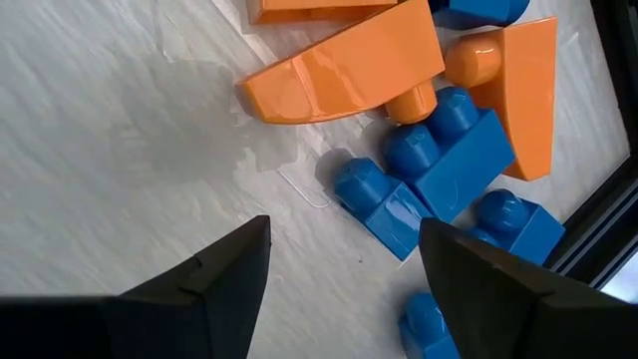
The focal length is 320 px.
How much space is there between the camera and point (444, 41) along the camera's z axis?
0.192m

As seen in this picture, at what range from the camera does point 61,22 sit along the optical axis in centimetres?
13.3

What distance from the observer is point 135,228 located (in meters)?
0.162

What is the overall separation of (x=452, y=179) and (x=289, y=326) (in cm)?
13.6

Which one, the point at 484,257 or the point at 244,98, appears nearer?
the point at 484,257

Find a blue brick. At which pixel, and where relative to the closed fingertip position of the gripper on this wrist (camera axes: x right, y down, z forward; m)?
[440, 164], offset (0.057, -0.027, 0.070)

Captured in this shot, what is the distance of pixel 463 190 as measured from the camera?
18.8 centimetres

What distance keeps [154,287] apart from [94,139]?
118mm

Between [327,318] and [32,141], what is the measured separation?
187 millimetres

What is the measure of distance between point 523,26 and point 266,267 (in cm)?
18.7

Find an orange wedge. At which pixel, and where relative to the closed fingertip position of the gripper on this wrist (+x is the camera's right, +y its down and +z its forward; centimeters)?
(343,65), offset (0.1, -7.0, 3.6)

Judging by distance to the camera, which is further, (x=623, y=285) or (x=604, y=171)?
(x=623, y=285)

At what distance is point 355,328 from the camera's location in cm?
22.5

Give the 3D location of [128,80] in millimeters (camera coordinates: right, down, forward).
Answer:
(-86, -45, 146)

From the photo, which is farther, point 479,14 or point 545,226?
point 545,226

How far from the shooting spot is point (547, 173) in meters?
0.208

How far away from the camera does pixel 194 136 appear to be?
0.161 meters

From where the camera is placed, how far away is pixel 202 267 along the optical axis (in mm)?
69

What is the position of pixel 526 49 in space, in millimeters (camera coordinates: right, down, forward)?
(117, -73, 179)
